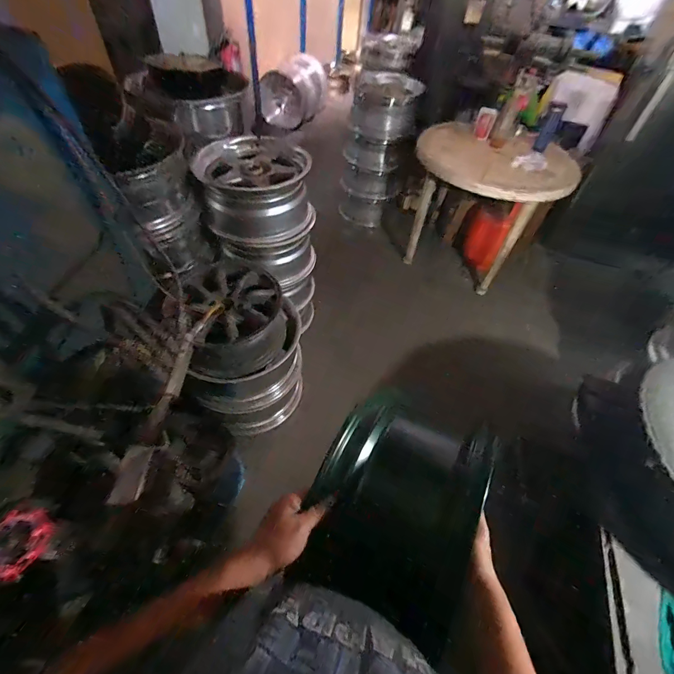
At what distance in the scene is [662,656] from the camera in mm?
667

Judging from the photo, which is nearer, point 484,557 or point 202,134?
point 484,557

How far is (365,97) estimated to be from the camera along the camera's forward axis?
239.8 cm

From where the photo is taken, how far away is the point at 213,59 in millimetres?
1885

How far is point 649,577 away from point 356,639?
83.5 cm

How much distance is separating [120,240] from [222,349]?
0.506 metres

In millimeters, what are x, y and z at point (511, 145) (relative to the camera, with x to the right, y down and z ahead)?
(1106, -1213, 2167)

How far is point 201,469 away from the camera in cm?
116.9

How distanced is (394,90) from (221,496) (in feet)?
8.550

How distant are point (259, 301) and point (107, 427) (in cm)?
76.2

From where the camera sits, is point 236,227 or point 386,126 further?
point 386,126

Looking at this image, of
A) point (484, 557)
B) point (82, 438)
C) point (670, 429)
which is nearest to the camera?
point (484, 557)

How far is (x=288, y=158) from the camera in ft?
4.900

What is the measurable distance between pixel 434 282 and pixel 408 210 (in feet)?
2.030

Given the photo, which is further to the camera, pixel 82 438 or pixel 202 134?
pixel 202 134

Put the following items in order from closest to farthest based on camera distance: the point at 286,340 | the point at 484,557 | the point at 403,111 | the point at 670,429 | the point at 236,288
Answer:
the point at 484,557
the point at 670,429
the point at 236,288
the point at 286,340
the point at 403,111

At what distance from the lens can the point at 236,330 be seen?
1.189 meters

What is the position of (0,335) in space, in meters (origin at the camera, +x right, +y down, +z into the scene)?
(-0.405, -0.002, 0.410)

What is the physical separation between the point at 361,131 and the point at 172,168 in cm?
175.5

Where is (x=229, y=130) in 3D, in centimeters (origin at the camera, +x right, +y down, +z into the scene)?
(-48.5, -92.9, 153.5)

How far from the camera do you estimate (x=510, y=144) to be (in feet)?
7.110

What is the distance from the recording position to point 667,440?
774 mm

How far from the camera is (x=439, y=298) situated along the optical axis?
8.685 feet
